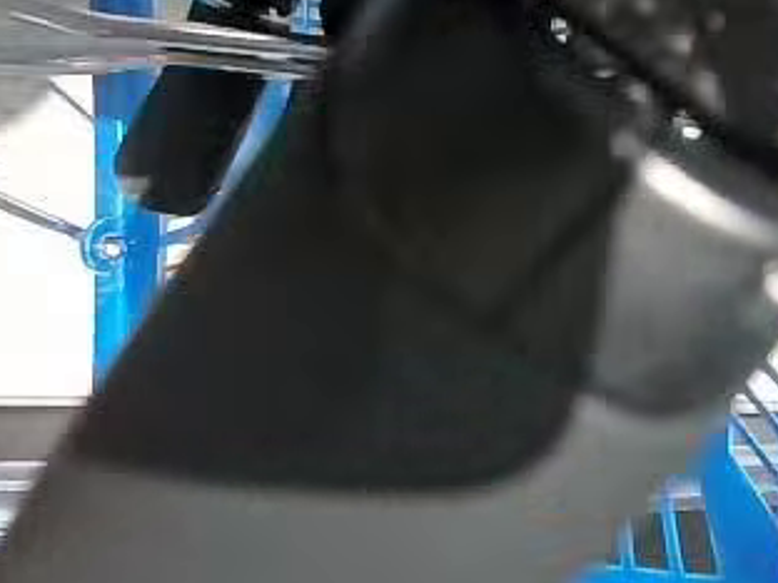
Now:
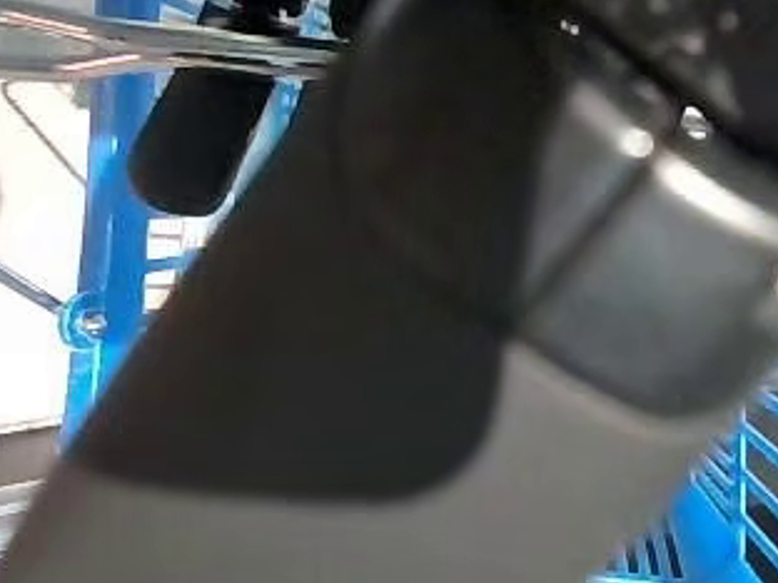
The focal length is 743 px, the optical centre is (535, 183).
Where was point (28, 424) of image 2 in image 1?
out of view
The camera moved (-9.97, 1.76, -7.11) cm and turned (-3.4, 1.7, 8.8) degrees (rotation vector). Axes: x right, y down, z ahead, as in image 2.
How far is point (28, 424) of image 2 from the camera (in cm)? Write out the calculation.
Match in image 1: out of view, so can't triangulate
Depth by eye ≈ 55.5 cm
